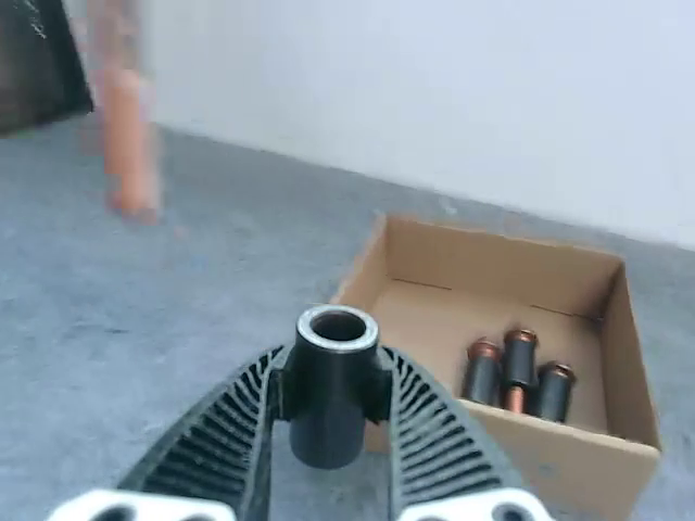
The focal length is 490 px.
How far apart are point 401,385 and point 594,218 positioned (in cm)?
39.3

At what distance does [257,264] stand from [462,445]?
1.030ft

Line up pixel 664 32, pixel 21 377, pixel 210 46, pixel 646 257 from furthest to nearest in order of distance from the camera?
pixel 210 46 → pixel 646 257 → pixel 664 32 → pixel 21 377

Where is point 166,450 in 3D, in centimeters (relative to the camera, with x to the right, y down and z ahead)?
(-3.3, 3.2, 8.3)

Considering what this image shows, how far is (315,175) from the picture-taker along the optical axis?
0.528 meters

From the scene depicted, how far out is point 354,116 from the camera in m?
0.511

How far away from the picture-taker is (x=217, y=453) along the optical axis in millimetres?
84

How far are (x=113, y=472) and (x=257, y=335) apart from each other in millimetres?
110

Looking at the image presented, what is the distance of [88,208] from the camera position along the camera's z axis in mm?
459

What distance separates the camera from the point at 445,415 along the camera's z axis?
9.5 cm

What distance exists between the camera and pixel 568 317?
332mm

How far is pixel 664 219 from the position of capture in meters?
0.411

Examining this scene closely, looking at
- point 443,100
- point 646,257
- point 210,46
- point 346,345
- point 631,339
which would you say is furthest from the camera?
point 210,46

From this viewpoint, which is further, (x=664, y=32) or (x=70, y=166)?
(x=70, y=166)

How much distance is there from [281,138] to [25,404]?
0.388 meters

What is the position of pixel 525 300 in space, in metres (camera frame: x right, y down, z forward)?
(0.114, 0.027, 0.340)

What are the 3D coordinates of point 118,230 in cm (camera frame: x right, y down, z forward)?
(-20.9, -2.6, 42.5)

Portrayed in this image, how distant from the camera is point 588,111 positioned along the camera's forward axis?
0.401 meters

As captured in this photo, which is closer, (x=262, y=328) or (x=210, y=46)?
(x=262, y=328)

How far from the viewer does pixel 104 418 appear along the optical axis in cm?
26.1

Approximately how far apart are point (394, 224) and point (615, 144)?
0.678 ft

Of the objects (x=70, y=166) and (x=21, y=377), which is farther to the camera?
(x=70, y=166)

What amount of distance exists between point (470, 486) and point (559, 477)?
0.511ft
